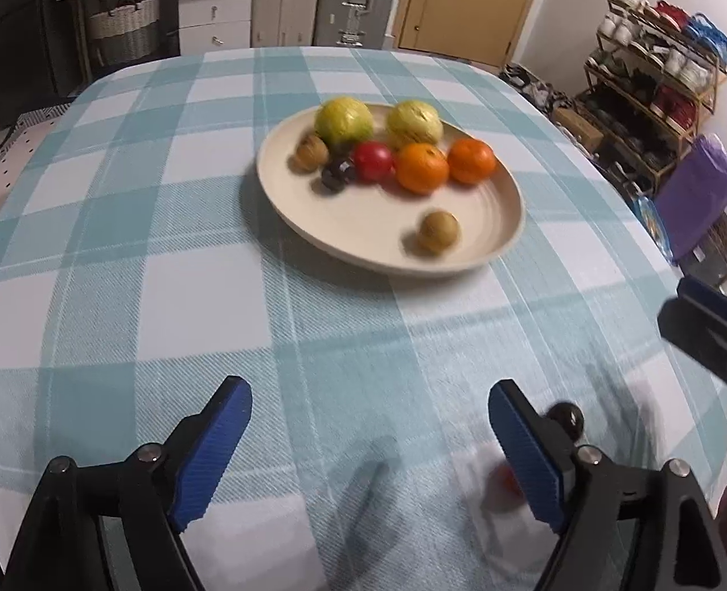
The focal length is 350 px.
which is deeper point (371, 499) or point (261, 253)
Point (261, 253).
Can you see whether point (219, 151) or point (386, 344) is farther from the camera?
Point (219, 151).
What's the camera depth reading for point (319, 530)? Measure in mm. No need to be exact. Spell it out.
One hundred thirty millimetres.
